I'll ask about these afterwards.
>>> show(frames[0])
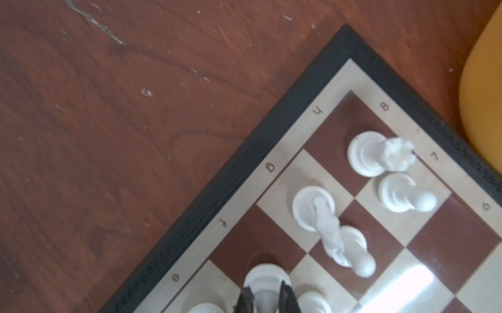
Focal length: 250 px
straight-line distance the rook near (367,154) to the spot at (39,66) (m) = 0.168
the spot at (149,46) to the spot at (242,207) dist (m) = 0.092
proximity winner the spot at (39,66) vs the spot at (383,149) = spot at (383,149)
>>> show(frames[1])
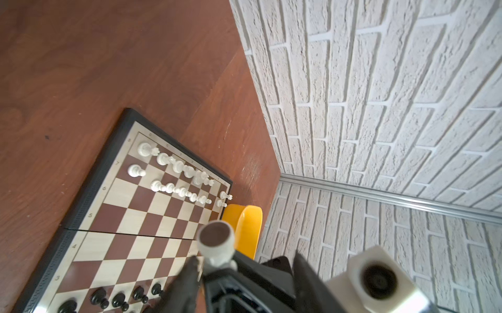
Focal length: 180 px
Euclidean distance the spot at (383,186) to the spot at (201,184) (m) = 0.733
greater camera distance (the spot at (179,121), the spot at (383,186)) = spot at (383,186)
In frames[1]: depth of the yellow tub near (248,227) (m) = 0.564
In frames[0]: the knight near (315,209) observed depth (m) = 0.103
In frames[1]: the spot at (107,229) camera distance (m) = 0.222
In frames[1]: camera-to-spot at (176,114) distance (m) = 0.309
